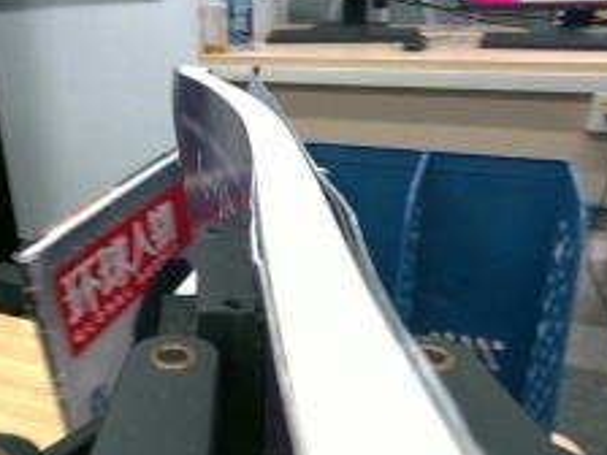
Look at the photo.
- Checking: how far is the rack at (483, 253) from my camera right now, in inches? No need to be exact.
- It's 16 in away.
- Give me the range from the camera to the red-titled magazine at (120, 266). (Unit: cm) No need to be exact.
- Roughly 33 cm.
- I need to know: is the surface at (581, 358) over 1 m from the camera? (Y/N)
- Y
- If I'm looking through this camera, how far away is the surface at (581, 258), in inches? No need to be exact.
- Looks like 12 in.
